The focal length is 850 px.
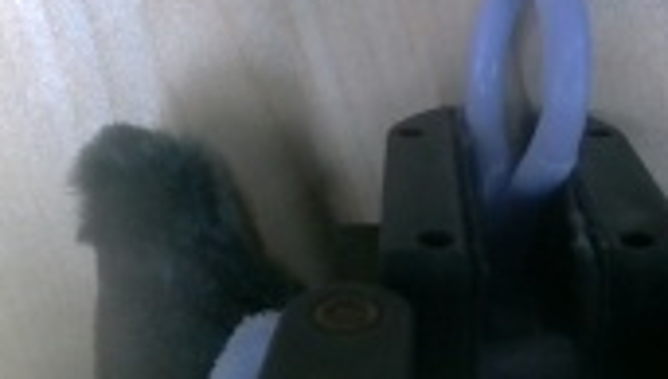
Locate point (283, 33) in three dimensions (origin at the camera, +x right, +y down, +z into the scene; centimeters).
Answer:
(-0.6, -1.9, 10.5)

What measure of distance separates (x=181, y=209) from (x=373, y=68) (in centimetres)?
2.8

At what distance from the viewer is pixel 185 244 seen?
0.099m

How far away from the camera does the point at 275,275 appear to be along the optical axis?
0.326 ft

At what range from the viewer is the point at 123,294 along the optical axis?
0.105 m

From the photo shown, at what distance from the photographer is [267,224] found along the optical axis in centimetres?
9.8

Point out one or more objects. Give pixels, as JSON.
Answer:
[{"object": "pale blue plastic ring", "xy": [533, 80]}]

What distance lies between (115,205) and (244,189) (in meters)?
0.016

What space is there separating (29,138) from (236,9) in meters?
0.035

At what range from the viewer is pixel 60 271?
4.86 inches

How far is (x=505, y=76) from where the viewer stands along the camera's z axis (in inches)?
3.39

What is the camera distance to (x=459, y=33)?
0.320 ft

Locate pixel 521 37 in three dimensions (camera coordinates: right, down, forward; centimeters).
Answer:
(2.0, -1.6, 8.8)

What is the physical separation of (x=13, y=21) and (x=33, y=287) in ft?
0.127

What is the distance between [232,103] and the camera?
0.110 meters
